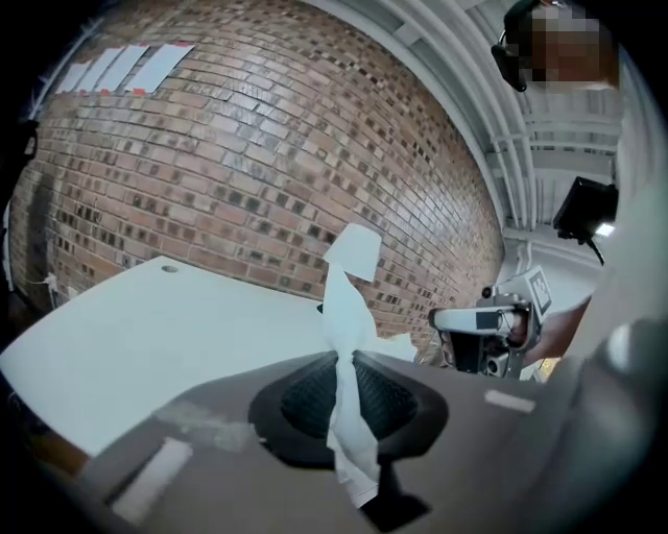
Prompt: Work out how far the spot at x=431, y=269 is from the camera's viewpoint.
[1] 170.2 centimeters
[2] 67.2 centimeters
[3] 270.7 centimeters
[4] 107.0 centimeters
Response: 4

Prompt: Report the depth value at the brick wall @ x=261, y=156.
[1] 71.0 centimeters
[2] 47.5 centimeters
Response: 2

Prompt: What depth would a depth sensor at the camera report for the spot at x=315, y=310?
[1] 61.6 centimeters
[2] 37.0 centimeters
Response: 1

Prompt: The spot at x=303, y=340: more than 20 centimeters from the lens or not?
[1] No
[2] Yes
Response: 2

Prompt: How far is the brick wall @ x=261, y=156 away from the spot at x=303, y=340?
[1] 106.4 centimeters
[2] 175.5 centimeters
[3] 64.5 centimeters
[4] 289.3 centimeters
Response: 3

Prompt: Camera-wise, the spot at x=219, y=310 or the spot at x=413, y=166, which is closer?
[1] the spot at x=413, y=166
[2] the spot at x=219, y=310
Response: 2

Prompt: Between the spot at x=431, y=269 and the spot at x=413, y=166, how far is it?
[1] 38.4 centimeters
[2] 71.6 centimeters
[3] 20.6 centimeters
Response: 2

